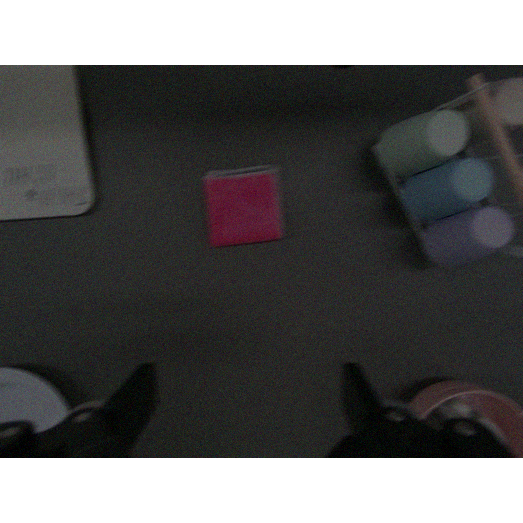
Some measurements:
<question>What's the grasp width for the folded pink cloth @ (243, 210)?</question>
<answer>0.120 metres</answer>
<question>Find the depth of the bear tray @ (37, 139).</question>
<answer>0.505 metres</answer>
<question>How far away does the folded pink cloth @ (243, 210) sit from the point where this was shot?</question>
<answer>0.510 metres</answer>
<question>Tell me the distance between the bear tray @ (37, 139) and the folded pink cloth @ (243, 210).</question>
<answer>0.351 metres</answer>
